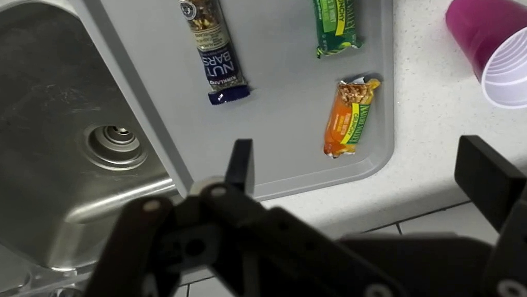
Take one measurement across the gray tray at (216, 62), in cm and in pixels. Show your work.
Real size ≈ 31.2 cm
Edges: (105, 62), (392, 62)
Size in pixels = 392 - 105 = 287 px
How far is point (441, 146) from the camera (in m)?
0.55
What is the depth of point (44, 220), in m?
0.69
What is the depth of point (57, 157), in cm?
66.8
